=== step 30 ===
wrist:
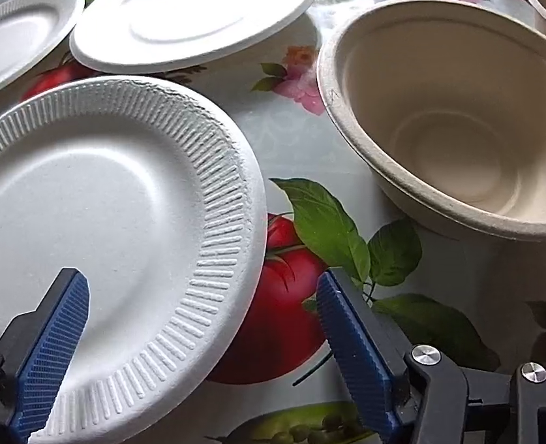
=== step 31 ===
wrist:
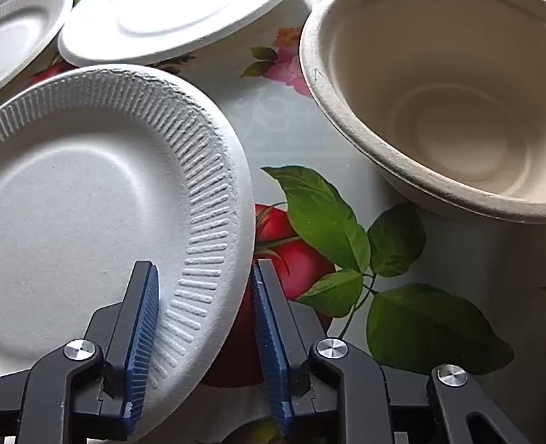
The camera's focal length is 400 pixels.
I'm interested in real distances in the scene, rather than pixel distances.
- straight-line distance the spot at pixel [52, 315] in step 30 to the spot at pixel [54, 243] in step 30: 0.077m
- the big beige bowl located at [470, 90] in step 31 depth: 0.166m
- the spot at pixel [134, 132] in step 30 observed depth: 0.171m
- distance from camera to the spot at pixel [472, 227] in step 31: 0.137m
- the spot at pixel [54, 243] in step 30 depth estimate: 0.150m
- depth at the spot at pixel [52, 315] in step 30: 0.085m
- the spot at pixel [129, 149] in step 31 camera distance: 0.156m
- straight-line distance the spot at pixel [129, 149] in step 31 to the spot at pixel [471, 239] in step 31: 0.139m
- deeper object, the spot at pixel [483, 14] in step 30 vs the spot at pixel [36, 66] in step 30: The spot at pixel [36, 66] in step 30
